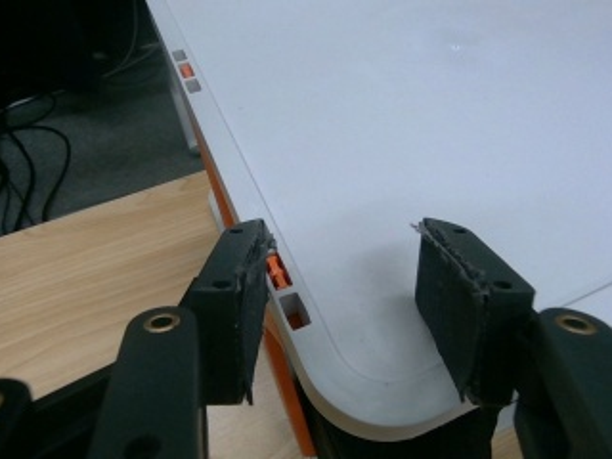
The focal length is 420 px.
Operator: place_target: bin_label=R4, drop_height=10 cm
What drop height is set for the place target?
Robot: The drop height is set to 10 cm.
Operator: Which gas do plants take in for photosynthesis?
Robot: Carbon dioxide
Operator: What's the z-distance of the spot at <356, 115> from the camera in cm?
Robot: 19.0
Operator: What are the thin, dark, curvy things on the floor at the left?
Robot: Cables
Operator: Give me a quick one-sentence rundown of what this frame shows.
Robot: A black two-jaw gripper is open over the rounded corner of a large white panel with orange parts along its edge, with a wood-look surface and some dark cables off to the left.
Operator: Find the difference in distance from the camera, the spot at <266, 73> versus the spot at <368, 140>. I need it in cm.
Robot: 3.1
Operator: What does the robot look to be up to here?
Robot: Positioning its open gripper at a white panel's corner
